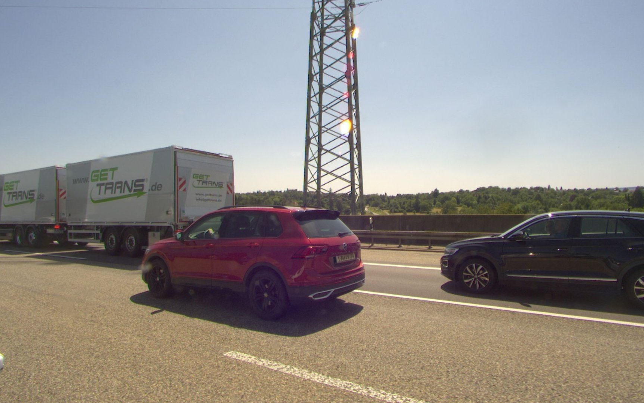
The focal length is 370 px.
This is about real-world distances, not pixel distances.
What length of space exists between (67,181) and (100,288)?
10.5m

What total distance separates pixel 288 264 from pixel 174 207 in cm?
801

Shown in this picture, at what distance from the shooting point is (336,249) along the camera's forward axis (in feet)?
17.6

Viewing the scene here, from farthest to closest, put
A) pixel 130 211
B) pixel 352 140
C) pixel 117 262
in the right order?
pixel 352 140, pixel 130 211, pixel 117 262

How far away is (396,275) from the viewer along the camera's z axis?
908cm

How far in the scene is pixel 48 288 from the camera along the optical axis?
777 centimetres

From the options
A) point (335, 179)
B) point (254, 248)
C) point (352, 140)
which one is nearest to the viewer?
point (254, 248)

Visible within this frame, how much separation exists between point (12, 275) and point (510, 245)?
11.7 metres

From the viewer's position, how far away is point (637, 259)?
18.3ft

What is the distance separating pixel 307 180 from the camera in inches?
1802

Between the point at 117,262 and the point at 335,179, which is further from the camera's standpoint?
the point at 335,179

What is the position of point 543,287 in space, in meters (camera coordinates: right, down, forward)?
(3.90, 1.44, 6.35)

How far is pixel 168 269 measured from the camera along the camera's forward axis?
6.63 meters

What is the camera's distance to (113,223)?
555 inches

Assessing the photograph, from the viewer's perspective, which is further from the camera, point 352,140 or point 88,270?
point 352,140

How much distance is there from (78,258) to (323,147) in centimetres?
4036

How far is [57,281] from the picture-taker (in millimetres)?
8557

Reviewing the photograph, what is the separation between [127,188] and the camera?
44.0 ft

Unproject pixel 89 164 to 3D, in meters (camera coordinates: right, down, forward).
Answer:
(-9.34, -1.44, 15.03)

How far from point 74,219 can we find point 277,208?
45.8 feet

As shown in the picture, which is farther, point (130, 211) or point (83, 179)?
point (83, 179)

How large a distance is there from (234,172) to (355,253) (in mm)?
9472

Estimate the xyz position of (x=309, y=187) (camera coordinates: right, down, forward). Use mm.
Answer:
(-1492, -1636, 45556)
